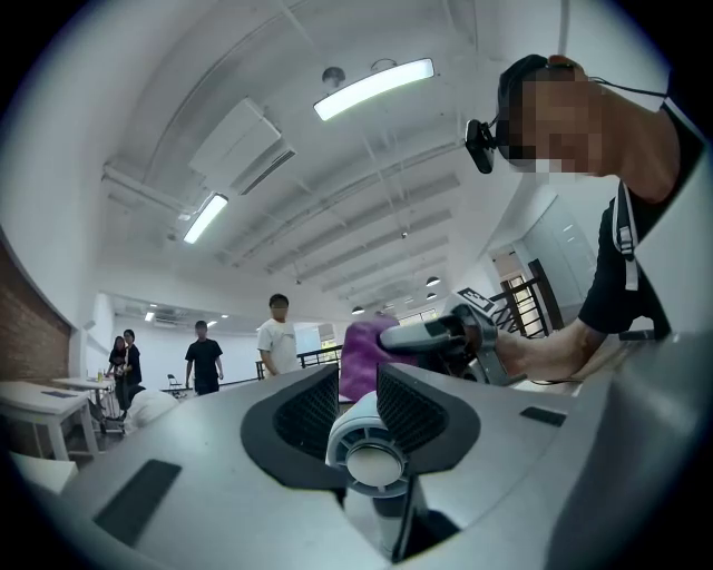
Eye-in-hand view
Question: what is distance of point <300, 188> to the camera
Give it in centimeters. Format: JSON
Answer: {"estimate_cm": 244.8}

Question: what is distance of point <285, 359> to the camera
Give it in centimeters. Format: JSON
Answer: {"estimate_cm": 148.3}

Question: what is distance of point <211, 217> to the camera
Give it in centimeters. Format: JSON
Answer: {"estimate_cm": 170.0}

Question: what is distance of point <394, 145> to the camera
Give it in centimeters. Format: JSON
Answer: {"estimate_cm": 211.6}

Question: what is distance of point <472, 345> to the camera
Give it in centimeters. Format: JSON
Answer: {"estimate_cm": 17.6}

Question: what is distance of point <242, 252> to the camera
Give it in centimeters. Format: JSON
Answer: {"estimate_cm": 318.2}

